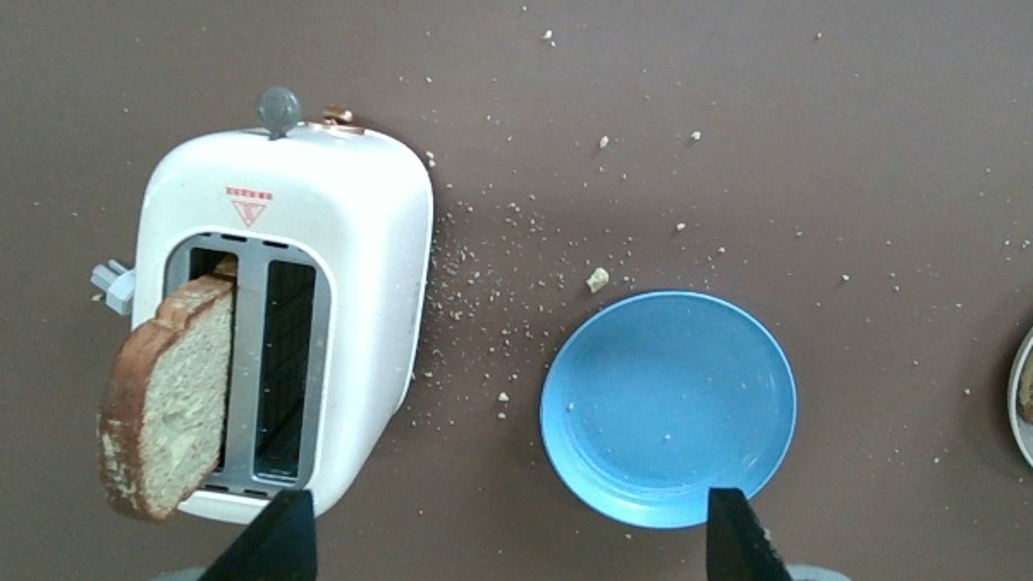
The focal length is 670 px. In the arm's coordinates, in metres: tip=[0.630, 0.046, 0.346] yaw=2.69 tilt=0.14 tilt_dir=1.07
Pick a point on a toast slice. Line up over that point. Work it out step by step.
Toast slice: pixel (169, 399)
Going straight down, the gripper lands at: (544, 229)
Error right in the image ≈ -0.172 m
Error up in the image ≈ -0.035 m
Image right, in the arm's axes = (cos(yaw), sin(yaw)) = (cos(2.69), sin(2.69)) = (-0.900, 0.436)
Image up, in the arm's axes = (-sin(yaw), cos(yaw)) = (-0.436, -0.900)
Move = error right · image right + error up · image up = -0.172 · (-0.900, 0.436) + (-0.035) · (-0.436, -0.900) = (0.170, -0.043) m
Goal = tip + move = (0.630, 0.046) + (0.170, -0.043) = (0.800, 0.003) m
Length of the move = √(0.170² + (-0.043)²) = 0.175 m
Lined up before the move (within 0.02 m)? 0.175 ≥ 0.02, so no
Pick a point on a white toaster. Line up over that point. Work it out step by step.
White toaster: pixel (372, 236)
Going straight down, the gripper lands at: (544, 229)
Error right in the image ≈ -0.088 m
Error up in the image ≈ 0.027 m
Image right, in the arm's axes = (cos(yaw), sin(yaw)) = (cos(2.69), sin(2.69)) = (-0.900, 0.436)
Image up, in the arm's axes = (-sin(yaw), cos(yaw)) = (-0.436, -0.900)
Move = error right · image right + error up · image up = -0.088 · (-0.900, 0.436) + 0.027 · (-0.436, -0.900) = (0.067, -0.063) m
Goal = tip + move = (0.630, 0.046) + (0.067, -0.063) = (0.697, -0.017) m
Length of the move = √(0.067² + (-0.063)²) = 0.092 m
Lined up before the move (within 0.02 m)? 0.092 ≥ 0.02, so no
